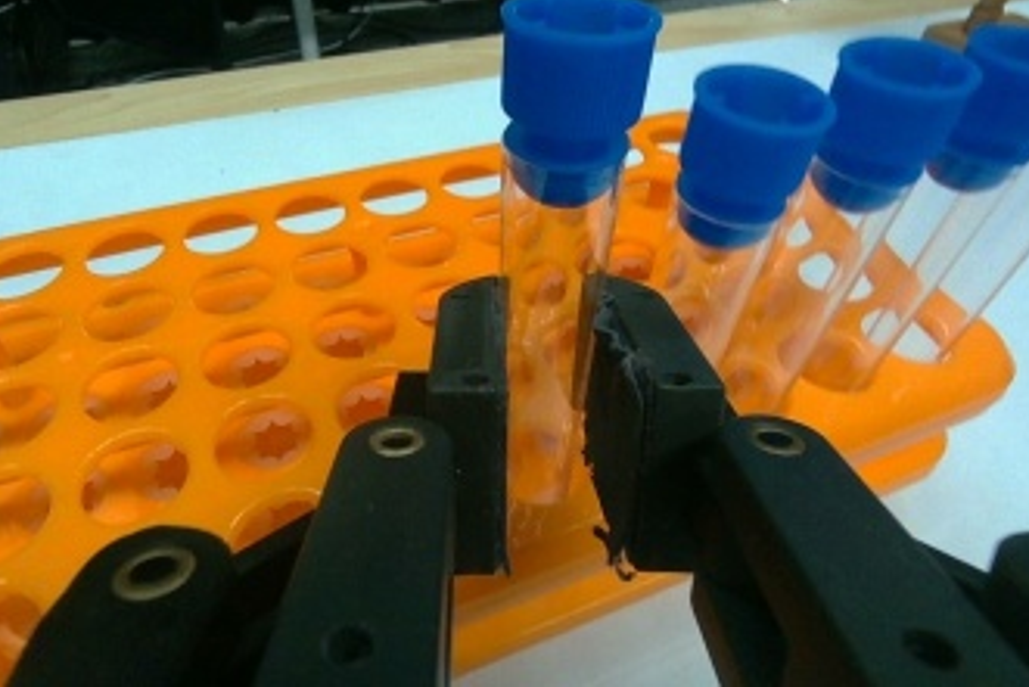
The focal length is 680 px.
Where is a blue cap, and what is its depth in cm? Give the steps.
Location: (561, 79)
Endpoints: (502, 97), (641, 97)
Size in pixels = 641 - 502 = 139 px
Actual size: about 1.3 cm
Distance = focal length * actual size / size in pixels = 680 * 1.3 / 139 = 6.4 cm
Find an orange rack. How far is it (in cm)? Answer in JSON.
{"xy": [104, 377], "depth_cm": 13.5}
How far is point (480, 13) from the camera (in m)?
2.016
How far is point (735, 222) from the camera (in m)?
0.086
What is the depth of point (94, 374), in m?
0.135
